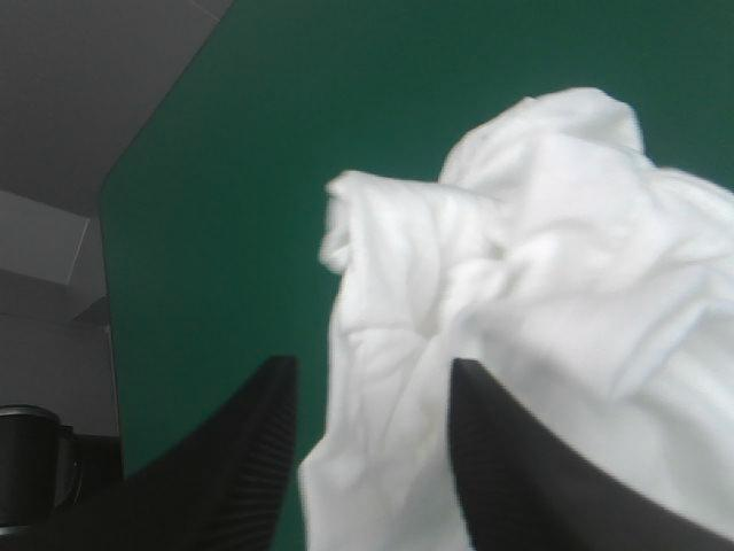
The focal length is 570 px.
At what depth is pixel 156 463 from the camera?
0.079 m

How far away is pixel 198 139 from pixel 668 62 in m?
0.370

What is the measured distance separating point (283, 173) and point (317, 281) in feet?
0.309

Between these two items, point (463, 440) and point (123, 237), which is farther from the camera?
point (123, 237)

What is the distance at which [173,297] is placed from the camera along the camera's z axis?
1.457ft

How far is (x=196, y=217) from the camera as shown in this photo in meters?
0.456

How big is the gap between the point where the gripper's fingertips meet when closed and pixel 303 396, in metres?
0.209

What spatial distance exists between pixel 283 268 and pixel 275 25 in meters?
0.212

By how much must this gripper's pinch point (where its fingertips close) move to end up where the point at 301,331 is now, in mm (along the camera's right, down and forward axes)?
(-40, 17, 215)

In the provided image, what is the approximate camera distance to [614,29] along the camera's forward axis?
0.255 metres

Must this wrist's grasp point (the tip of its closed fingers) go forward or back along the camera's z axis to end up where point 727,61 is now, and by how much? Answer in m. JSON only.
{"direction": "forward", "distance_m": 0.098}

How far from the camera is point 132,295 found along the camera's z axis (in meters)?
0.489

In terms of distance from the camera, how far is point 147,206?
20.46 inches

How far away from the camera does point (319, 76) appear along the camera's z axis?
398mm

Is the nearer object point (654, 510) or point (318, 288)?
point (654, 510)

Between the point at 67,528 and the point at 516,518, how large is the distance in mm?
54

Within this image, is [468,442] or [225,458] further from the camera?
[468,442]

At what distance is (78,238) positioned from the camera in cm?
149.9

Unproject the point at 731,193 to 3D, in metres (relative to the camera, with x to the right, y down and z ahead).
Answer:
(0.131, -0.020, 0.206)

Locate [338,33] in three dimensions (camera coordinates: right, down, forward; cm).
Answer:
(-1.9, -15.0, 39.6)

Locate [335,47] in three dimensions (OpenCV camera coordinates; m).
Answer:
(-0.021, -0.140, 0.395)

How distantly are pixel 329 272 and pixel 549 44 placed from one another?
16.9 centimetres

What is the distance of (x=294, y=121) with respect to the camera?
1.324 feet

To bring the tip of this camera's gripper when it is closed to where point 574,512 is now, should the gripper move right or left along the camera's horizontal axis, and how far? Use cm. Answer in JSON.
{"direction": "right", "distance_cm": 2.3}

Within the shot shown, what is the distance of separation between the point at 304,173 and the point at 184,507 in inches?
12.70

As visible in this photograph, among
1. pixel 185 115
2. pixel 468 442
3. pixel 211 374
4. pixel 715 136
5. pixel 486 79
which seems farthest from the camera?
pixel 185 115

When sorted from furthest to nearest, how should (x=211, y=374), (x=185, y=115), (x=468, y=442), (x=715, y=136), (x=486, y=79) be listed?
1. (x=185, y=115)
2. (x=211, y=374)
3. (x=486, y=79)
4. (x=715, y=136)
5. (x=468, y=442)
